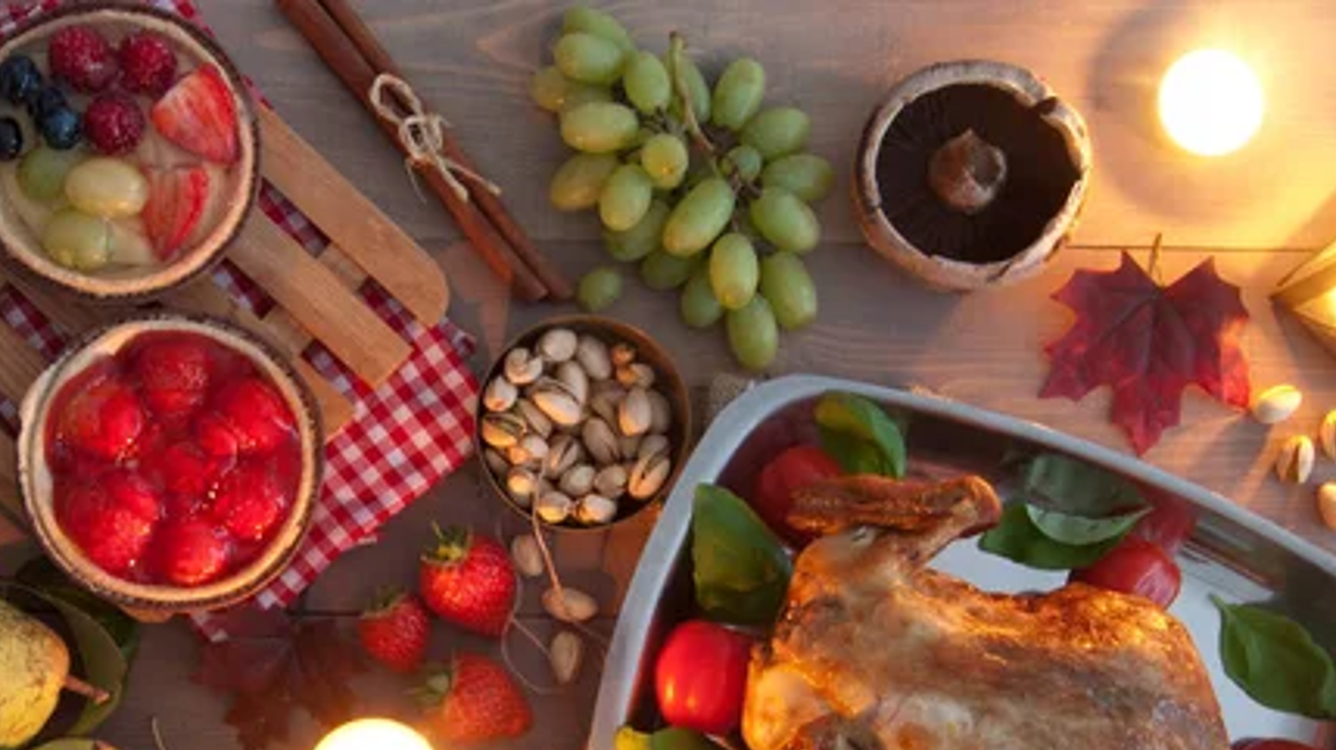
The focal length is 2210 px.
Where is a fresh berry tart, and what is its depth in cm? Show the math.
Position in the image: (169, 465)
Edge pixels: (23, 431), (312, 496)
Span in the image = √((312 - 23)² + (496 - 431)²) = 296 px
Real span ≈ 10.3 cm
Depth = focal length · real span / span in the image = 2210 · 10.3 / 296 = 76.9 cm
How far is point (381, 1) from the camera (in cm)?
83.6
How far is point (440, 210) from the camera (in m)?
0.839
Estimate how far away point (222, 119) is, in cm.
76.9
